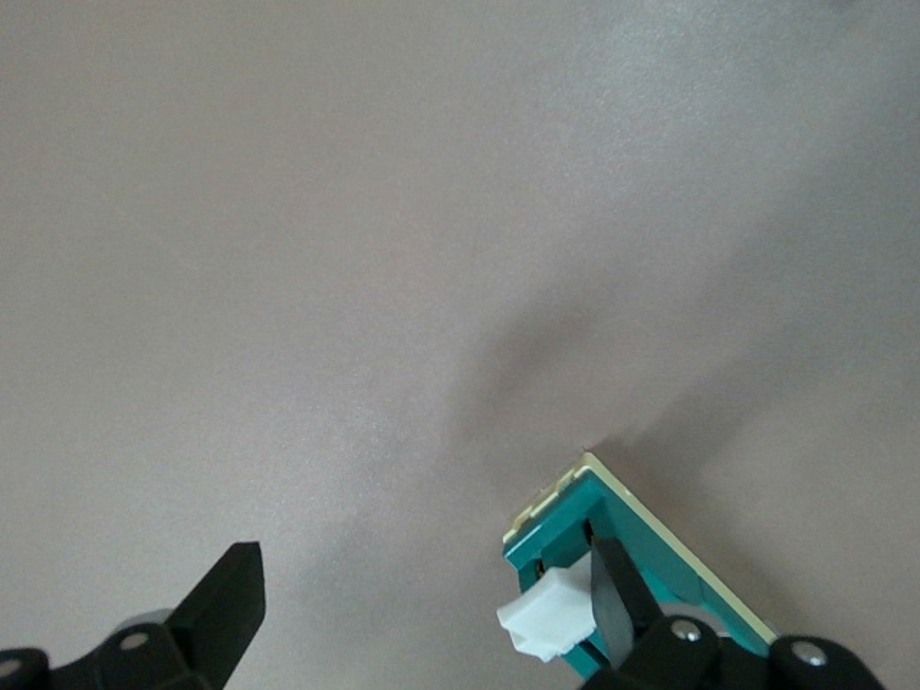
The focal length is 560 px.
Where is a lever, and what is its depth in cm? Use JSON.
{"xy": [548, 617], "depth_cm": 16.3}
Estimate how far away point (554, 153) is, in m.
0.20
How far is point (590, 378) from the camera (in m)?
0.20
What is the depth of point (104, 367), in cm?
25.1
